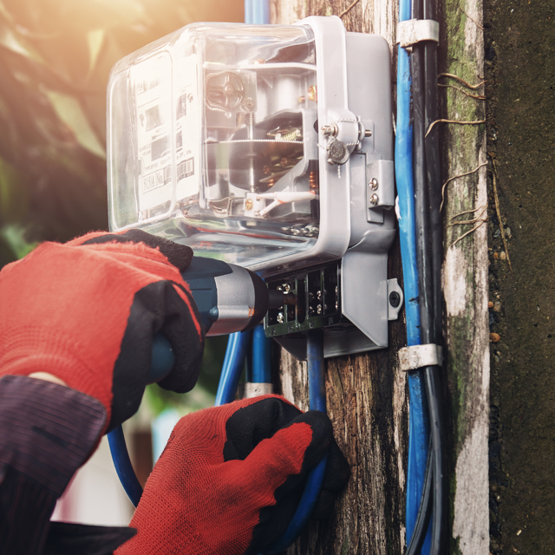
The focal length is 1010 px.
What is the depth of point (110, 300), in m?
0.475
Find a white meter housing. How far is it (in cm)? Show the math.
Position in the image: (263, 154)
Opposite edges: (125, 58), (401, 292)
Span in pixels = √((401 - 125)² + (292 - 58)²) = 362 px
True span ≈ 21.0 cm
Distance from the camera = focal length · true span / span in pixels = 1010 · 21.0 / 362 = 58.6 cm
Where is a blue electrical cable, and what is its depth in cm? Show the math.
Position in the image: (124, 465)
Opposite edges: (113, 428), (137, 506)
Span in pixels = √((137 - 113)² + (506 - 428)²) = 82 px
True span ≈ 5.3 cm
Distance from the camera = focal length · true span / span in pixels = 1010 · 5.3 / 82 = 65.3 cm
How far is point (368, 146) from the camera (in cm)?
57.8
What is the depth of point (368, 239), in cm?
58.0
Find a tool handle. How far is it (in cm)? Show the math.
Position in the image: (160, 359)
Opposite edges: (155, 382), (164, 336)
Span in pixels = √((164 - 155)² + (382 - 336)²) = 47 px
True span ≈ 2.3 cm
Distance from the camera = focal length · true span / span in pixels = 1010 · 2.3 / 47 = 49.4 cm
